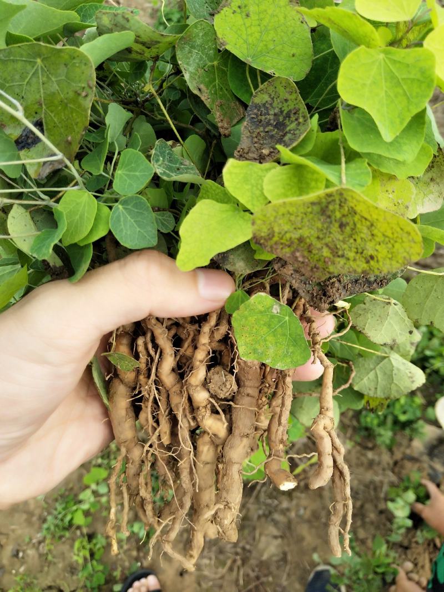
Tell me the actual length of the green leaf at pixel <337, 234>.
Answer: roughly 7 cm
